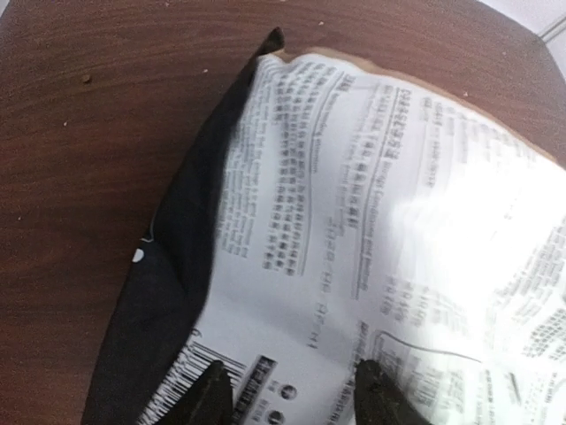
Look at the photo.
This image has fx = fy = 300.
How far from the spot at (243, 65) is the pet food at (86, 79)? Looks like 0.146m.
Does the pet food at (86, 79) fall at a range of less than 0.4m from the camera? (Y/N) Y
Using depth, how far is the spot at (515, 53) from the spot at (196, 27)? Looks like 0.569m.
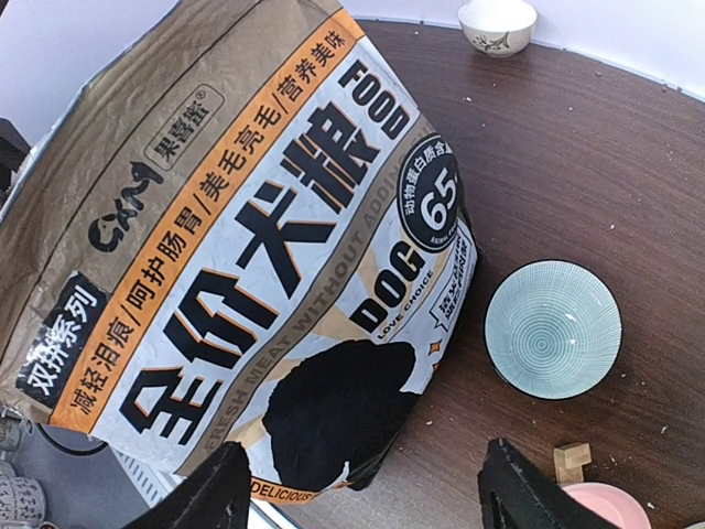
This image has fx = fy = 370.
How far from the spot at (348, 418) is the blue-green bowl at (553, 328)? Looks like 0.183m.
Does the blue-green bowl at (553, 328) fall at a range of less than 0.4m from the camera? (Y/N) Y
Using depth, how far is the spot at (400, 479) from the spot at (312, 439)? Looks like 0.133m.
